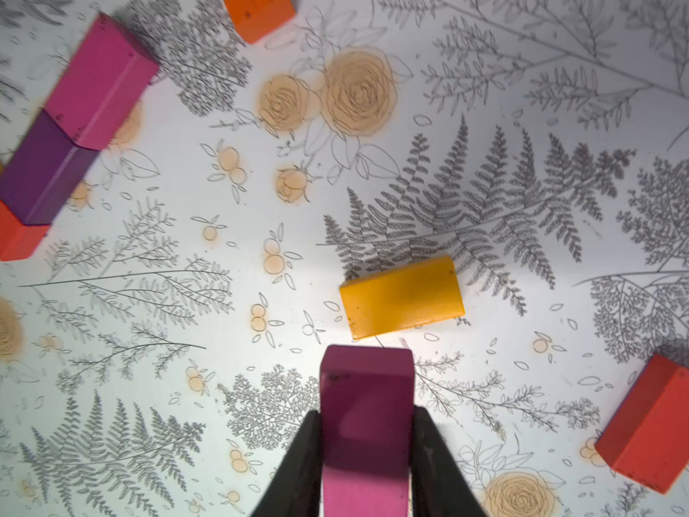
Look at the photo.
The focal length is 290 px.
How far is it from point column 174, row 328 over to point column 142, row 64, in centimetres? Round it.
14 cm
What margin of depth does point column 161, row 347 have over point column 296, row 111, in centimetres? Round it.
4 cm
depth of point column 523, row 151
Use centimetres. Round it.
14 cm
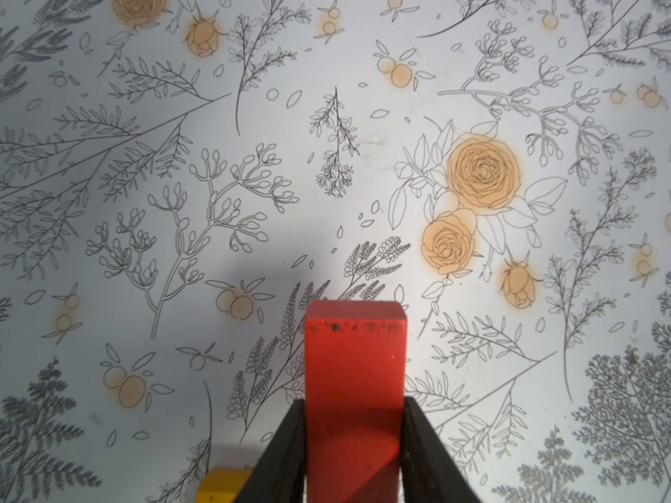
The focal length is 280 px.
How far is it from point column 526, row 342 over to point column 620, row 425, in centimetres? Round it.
6 cm
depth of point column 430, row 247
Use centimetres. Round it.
14 cm
